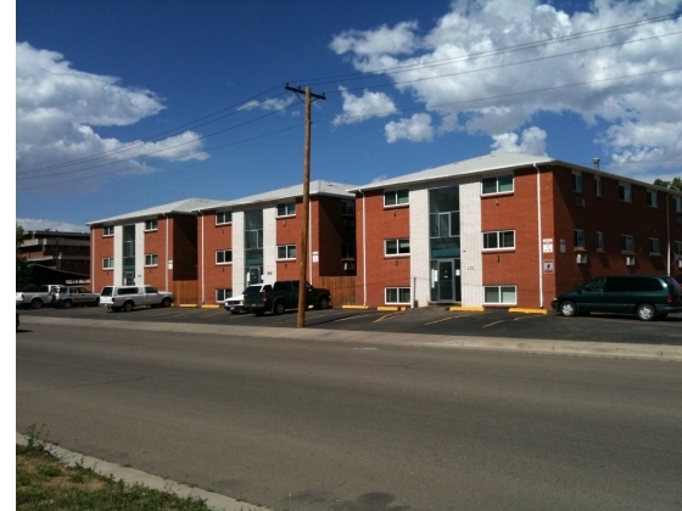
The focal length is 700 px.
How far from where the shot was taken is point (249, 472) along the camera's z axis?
691 centimetres

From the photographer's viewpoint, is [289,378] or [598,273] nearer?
[289,378]

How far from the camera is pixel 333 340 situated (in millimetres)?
23385

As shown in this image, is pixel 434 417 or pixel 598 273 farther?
pixel 598 273

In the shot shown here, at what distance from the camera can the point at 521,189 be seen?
101 feet

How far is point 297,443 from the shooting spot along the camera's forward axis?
8000 mm

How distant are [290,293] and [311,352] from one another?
713 inches

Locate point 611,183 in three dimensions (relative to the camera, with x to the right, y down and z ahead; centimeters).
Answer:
(1335, -357, 3401)

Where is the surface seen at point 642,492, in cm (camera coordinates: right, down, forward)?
(259, 204, 593)

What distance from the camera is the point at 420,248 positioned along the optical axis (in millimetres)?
34479

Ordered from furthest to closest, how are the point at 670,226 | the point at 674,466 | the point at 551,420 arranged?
the point at 670,226, the point at 551,420, the point at 674,466

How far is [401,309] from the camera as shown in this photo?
3394 cm

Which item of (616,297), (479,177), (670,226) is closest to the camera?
(616,297)

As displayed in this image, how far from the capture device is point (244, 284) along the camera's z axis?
1783 inches

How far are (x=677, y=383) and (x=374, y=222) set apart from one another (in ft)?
84.1

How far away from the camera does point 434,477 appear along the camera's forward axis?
654 cm

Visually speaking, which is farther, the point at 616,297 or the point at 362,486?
the point at 616,297

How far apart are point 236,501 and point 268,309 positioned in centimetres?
2975

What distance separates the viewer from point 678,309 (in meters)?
23.5

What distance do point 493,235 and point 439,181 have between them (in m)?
4.10

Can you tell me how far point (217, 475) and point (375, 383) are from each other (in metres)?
5.67

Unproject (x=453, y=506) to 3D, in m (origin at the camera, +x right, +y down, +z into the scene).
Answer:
(0.93, 2.08, 5.75)

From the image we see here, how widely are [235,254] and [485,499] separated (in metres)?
40.9
